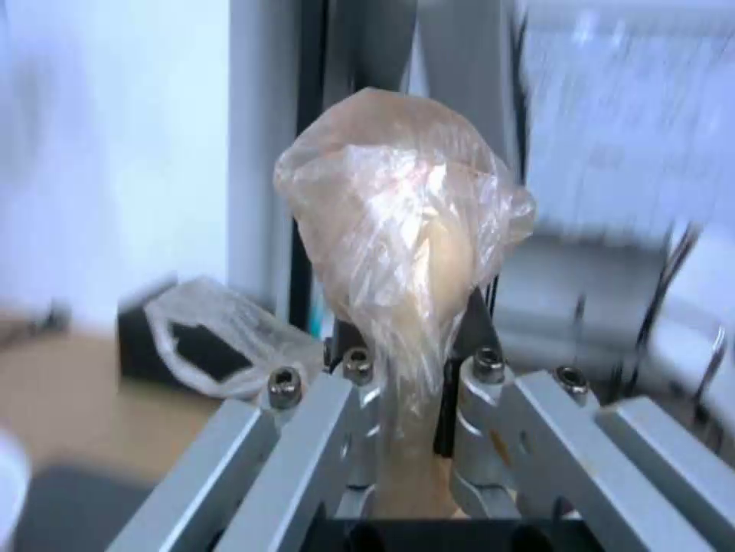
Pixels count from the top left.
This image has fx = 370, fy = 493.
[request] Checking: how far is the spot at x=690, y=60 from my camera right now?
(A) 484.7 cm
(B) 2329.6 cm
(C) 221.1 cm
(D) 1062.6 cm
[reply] C
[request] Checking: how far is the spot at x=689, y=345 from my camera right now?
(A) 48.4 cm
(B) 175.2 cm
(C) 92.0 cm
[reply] B
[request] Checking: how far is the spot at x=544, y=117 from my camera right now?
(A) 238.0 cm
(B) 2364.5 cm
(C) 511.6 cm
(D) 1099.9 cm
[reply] A
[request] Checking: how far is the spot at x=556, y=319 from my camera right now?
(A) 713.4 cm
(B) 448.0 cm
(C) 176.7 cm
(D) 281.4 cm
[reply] D
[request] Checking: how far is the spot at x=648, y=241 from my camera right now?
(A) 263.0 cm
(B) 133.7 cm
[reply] A
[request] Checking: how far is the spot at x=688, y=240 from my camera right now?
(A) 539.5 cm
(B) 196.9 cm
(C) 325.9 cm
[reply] B
